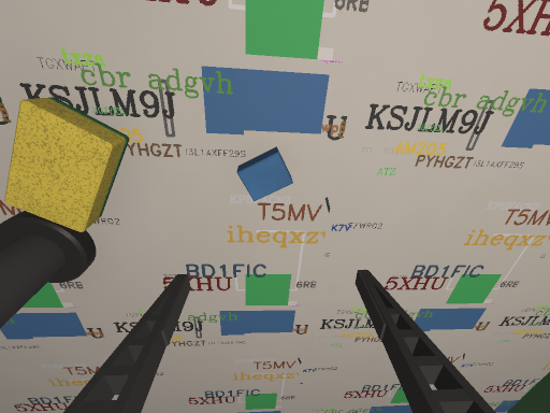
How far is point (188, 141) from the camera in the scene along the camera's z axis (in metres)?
0.233

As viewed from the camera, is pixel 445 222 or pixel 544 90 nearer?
pixel 544 90

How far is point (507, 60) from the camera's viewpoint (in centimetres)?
21.6

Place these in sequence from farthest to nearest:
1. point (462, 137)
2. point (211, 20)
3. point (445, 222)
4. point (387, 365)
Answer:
1. point (387, 365)
2. point (445, 222)
3. point (462, 137)
4. point (211, 20)

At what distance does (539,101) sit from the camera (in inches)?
9.26

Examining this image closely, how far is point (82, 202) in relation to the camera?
0.726ft

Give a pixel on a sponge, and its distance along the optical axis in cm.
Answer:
(62, 162), 20.3 cm

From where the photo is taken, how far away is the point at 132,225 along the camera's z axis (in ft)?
0.895

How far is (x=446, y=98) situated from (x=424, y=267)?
0.217 meters

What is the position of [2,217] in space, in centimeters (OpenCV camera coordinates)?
(-29.4, 1.2, 25.9)

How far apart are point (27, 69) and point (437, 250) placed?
0.469 metres

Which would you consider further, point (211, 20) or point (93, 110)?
point (93, 110)

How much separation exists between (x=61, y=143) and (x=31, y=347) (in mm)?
365

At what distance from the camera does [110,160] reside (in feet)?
0.691

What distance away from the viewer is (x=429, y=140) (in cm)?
24.7

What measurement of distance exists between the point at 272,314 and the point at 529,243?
364 mm

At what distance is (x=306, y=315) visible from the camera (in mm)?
363

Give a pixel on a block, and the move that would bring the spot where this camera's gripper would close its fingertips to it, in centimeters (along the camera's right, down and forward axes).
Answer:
(264, 174), offset (-0.9, -6.4, 11.7)

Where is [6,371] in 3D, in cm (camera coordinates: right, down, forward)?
(-42.9, 26.4, 38.4)
